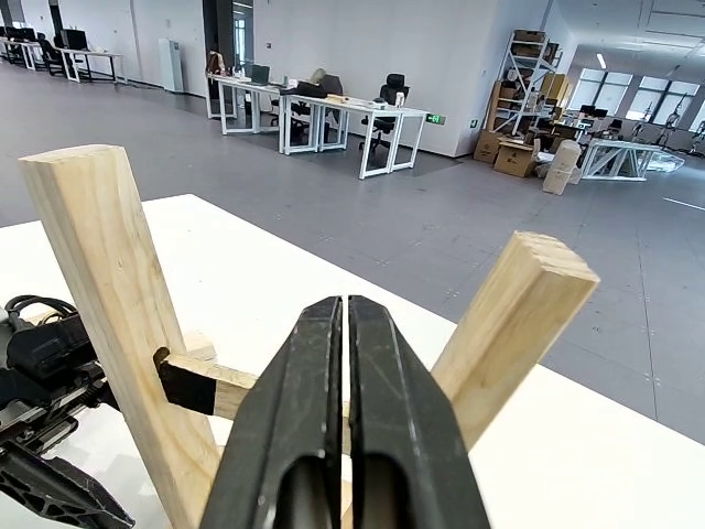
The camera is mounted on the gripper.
the point at (x=90, y=298) vs the crossbar at pixel (x=209, y=384) farther: the crossbar at pixel (x=209, y=384)
the point at (x=199, y=398) depth (from camera): 5.8 in
distance camera to the point at (x=15, y=349): 6.9 in
the point at (x=152, y=248) camera range: 5.4 in
estimated depth of the point at (x=522, y=466): 12.0 in
the point at (x=133, y=422) to the crossbar at pixel (x=209, y=384) dist: 1.6 in
measured depth of the point at (x=133, y=422): 5.9 in
d(the point at (x=672, y=498), the point at (x=199, y=398)): 16.1 in
